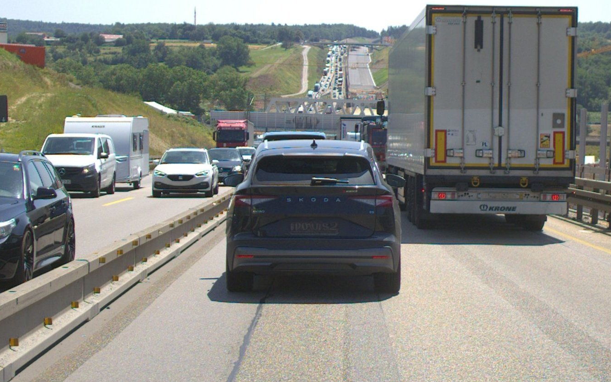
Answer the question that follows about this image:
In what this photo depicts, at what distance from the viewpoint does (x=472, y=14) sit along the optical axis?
2629cm

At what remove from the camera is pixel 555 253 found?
76.3ft

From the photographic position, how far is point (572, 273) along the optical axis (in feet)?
64.2

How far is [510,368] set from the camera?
36.4ft

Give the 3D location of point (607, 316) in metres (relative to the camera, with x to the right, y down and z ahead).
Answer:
(2.81, 1.16, 14.57)

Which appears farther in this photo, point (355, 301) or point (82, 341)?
point (355, 301)

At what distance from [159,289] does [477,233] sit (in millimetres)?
12478

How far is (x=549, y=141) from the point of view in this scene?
86.6 feet

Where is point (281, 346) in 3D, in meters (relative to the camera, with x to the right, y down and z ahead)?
(-0.18, 1.18, 12.04)

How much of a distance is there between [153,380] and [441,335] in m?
3.35

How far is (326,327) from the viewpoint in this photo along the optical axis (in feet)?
43.9

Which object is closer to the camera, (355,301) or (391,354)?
(391,354)

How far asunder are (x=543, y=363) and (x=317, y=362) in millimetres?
1623

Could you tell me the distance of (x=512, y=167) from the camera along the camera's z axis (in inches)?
1034

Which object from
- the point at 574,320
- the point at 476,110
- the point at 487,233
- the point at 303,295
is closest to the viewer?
the point at 574,320

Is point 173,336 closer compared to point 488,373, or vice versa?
point 488,373

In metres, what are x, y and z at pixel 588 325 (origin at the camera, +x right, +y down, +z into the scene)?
(2.49, 1.17, 13.74)

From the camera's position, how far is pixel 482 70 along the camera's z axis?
26326 mm

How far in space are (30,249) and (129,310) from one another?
2.71 metres

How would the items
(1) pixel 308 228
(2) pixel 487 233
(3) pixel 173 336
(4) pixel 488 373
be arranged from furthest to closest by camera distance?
(2) pixel 487 233, (1) pixel 308 228, (3) pixel 173 336, (4) pixel 488 373

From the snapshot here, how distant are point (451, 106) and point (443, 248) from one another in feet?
10.5

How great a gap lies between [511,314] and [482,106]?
39.7 ft

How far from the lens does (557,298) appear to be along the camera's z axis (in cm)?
1615
